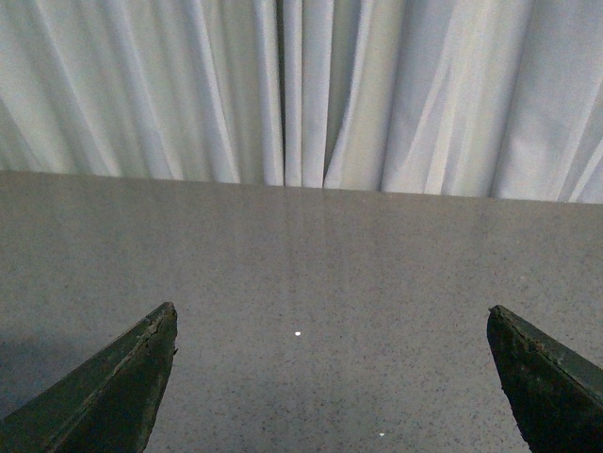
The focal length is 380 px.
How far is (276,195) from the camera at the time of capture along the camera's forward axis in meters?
0.678

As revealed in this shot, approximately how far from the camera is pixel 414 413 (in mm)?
317

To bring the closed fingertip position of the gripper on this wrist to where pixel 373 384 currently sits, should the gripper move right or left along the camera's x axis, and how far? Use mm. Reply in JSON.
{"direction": "right", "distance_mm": 58}

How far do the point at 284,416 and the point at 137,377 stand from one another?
0.896 ft

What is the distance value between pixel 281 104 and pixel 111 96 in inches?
13.02

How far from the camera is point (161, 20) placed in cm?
60.3

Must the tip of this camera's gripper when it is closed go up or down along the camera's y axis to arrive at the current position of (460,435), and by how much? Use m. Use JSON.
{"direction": "down", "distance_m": 0.143}

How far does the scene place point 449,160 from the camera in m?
0.627

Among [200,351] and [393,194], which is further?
[393,194]

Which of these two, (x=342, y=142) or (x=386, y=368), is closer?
(x=386, y=368)

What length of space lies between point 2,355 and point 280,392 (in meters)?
0.294

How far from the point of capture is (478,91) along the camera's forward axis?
1.842 feet

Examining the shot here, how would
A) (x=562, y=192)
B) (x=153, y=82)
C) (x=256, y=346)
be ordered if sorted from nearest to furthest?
1. (x=256, y=346)
2. (x=562, y=192)
3. (x=153, y=82)

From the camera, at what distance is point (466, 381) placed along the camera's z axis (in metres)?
0.342

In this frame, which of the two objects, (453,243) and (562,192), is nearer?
(453,243)

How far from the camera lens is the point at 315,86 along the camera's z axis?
1.878ft

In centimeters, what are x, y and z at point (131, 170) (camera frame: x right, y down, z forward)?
(-35.4, -12.6, 77.5)

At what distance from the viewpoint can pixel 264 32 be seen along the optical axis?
0.540 meters

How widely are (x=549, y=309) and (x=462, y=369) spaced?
0.485ft

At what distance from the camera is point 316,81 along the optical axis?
568mm

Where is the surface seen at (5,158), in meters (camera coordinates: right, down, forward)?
(-0.636, -0.156, 0.796)

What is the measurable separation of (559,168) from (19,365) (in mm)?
745

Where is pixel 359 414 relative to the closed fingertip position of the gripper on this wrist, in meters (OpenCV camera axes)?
(0.041, 0.134, 0.218)

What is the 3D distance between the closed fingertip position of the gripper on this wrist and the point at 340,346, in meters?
0.298

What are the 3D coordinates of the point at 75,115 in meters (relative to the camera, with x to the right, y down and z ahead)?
(-0.426, -0.218, 0.701)

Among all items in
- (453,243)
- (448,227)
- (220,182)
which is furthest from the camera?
(220,182)

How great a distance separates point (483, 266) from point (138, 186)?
62.2cm
